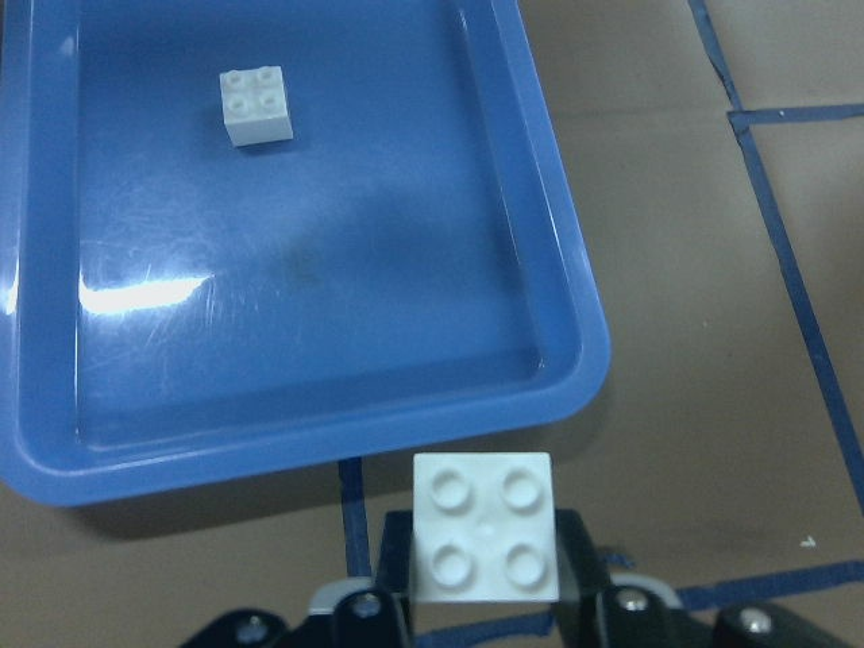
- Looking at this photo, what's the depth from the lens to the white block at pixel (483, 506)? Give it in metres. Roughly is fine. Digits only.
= 0.14
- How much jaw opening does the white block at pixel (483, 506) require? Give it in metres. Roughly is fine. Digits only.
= 0.03
